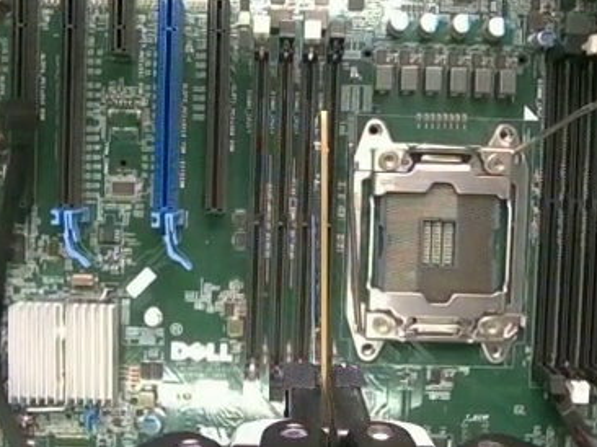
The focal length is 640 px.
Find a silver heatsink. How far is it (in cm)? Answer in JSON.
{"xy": [62, 353], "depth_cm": 27.1}
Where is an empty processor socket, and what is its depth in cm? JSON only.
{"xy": [439, 240], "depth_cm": 27.4}
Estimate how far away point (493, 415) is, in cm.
28.0
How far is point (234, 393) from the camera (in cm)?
27.8
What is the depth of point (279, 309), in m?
0.27
